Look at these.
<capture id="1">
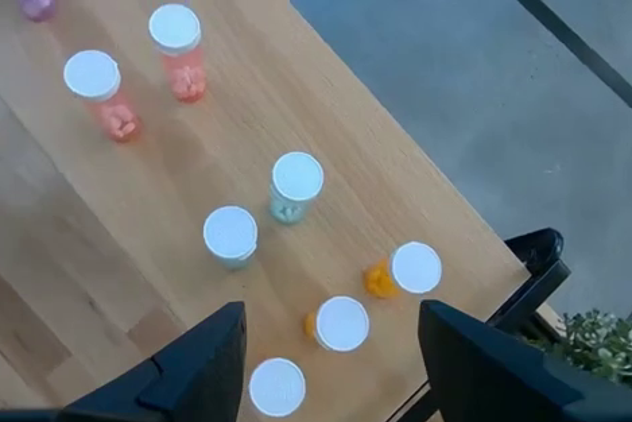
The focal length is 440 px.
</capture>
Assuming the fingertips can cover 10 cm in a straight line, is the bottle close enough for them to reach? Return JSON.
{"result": false}
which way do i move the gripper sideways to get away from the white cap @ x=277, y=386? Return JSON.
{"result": "right"}
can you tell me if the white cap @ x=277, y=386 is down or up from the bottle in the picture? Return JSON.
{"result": "down"}
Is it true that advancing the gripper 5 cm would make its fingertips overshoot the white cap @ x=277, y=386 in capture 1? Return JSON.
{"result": false}
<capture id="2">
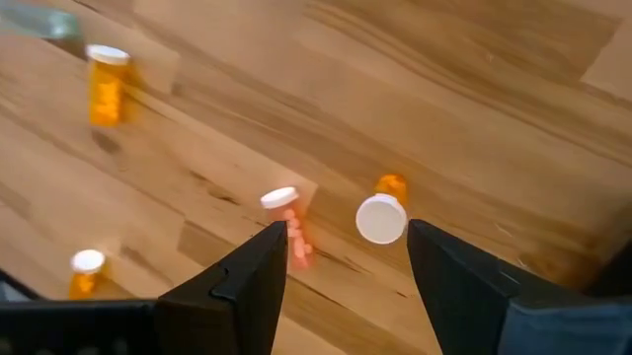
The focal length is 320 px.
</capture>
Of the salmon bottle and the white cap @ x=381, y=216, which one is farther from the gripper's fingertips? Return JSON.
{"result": "salmon bottle"}
